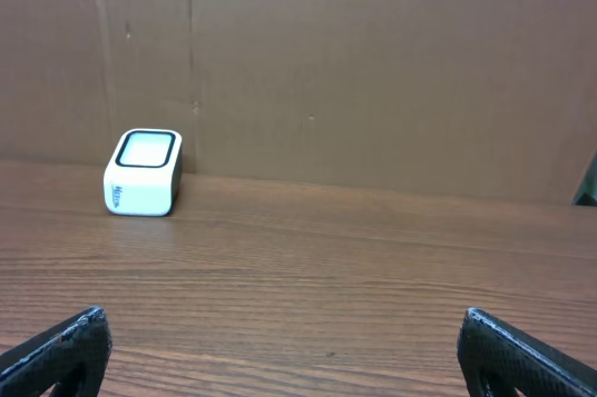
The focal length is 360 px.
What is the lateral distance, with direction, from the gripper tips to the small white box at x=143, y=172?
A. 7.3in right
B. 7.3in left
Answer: B. 7.3in left
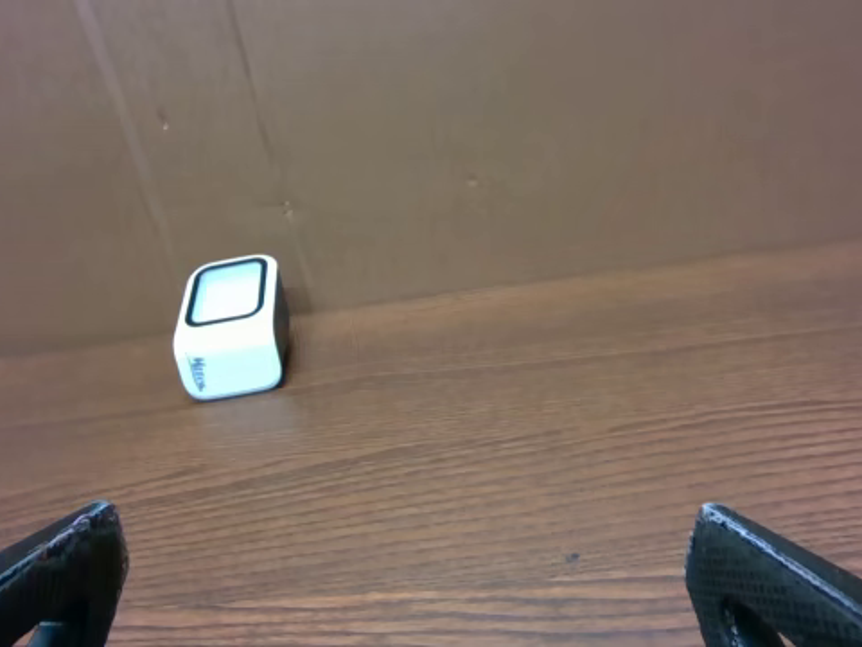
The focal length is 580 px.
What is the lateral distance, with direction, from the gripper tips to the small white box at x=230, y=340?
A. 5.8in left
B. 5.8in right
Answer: A. 5.8in left
